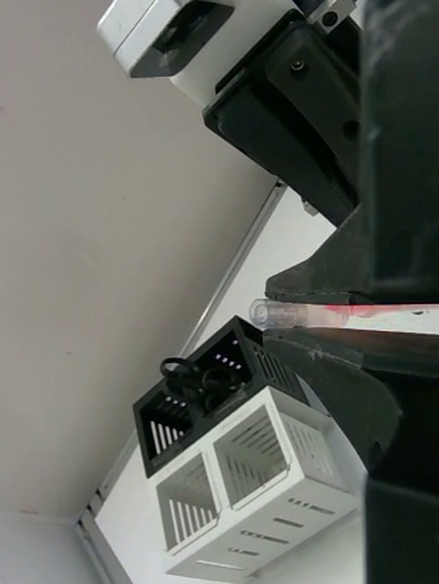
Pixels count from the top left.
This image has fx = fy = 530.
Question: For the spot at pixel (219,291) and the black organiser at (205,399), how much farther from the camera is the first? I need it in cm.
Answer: 29.5 cm

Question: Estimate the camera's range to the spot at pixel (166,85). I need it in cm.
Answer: 77.7 cm

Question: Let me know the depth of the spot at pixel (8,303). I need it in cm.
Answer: 73.6 cm

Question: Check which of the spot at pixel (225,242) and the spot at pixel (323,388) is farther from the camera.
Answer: the spot at pixel (225,242)

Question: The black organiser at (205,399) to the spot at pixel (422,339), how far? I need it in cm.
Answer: 49.6 cm

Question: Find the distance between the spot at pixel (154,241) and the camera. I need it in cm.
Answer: 84.0 cm

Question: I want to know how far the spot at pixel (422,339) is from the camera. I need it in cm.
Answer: 11.1 cm

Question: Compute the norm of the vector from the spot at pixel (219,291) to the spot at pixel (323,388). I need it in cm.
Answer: 78.8 cm

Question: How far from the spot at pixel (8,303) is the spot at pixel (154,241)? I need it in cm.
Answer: 23.8 cm

